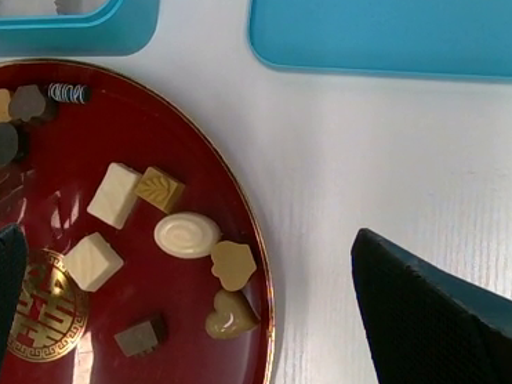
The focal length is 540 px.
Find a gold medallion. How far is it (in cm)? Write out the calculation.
Position in the image: (48, 326)
Opposite edges: (40, 361), (64, 265)
Span in the image = sqrt((64 - 40)^2 + (361 - 265)^2) = 99 px
Actual span: about 6.1 cm
Distance = focal length * actual span / span in the image = 540 * 6.1 / 99 = 33.3 cm
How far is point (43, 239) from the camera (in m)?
0.342
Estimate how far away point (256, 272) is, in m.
0.295
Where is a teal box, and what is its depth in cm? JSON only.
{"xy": [119, 29], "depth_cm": 31.0}
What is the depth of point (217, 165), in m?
0.316
